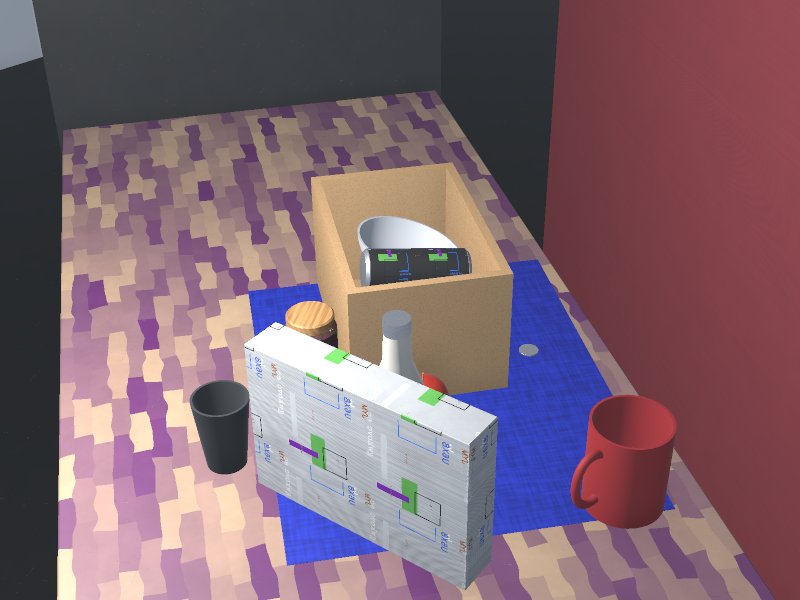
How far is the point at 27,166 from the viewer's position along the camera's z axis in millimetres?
3781

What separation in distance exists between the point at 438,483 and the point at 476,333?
12.46 inches

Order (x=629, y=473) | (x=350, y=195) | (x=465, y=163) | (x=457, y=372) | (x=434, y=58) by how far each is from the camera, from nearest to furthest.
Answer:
(x=629, y=473), (x=457, y=372), (x=350, y=195), (x=465, y=163), (x=434, y=58)

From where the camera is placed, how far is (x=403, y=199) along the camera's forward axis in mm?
1607

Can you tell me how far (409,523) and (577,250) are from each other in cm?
124.0

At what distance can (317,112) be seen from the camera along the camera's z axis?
2160mm

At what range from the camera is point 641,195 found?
197.1 cm

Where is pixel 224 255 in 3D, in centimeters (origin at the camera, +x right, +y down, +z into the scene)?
(-26.5, -6.7, 173.0)

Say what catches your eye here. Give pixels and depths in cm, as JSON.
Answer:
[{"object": "mug", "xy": [623, 471], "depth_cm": 120.1}, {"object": "box", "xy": [374, 452], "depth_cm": 115.5}]

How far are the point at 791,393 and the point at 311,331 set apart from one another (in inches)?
26.62

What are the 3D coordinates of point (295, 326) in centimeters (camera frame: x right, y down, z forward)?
(-12.6, 3.2, 138.7)

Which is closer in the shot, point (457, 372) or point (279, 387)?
point (279, 387)

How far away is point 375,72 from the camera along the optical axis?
2.191 metres

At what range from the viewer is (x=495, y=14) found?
4941 millimetres

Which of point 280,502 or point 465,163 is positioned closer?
point 280,502

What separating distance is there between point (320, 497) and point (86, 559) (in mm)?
255

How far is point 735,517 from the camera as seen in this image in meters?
1.790

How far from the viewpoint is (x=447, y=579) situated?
1.181 m
